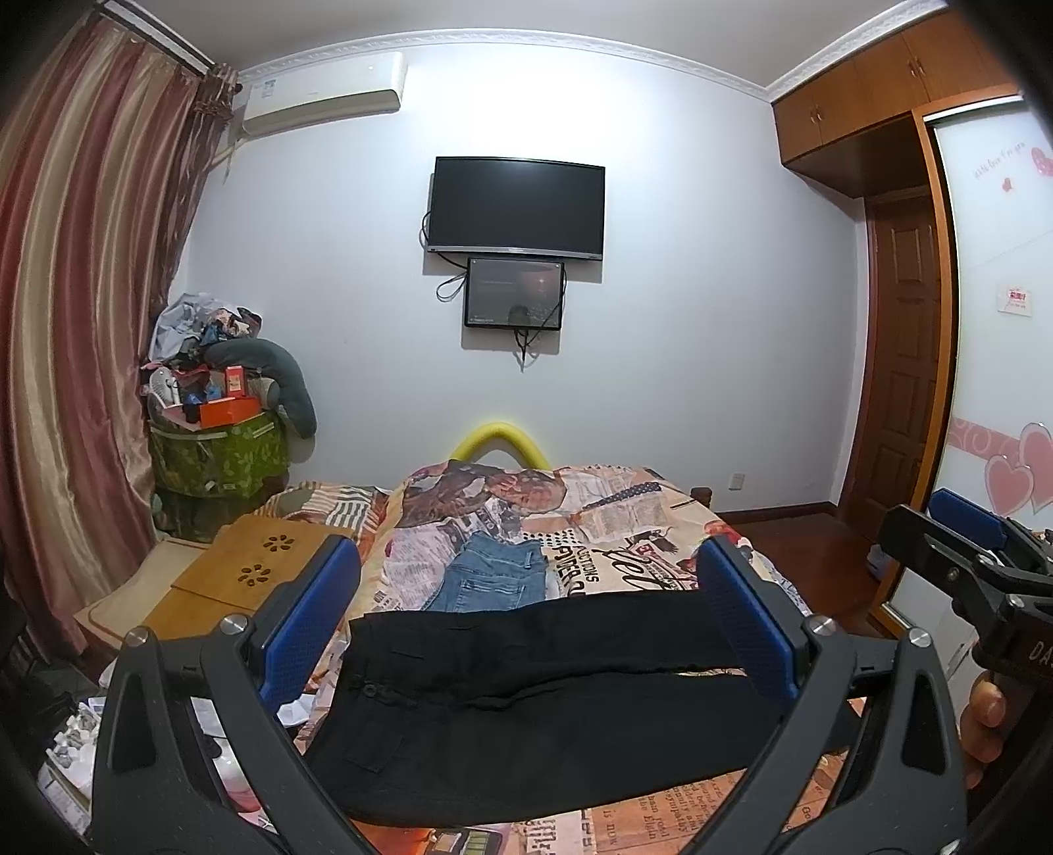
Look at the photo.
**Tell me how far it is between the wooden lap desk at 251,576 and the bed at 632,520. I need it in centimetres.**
84.5cm

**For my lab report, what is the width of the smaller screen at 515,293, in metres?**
0.401m

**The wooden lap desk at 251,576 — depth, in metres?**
0.639m

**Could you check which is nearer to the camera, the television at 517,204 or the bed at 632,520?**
The bed

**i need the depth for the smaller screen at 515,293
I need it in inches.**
61.8in

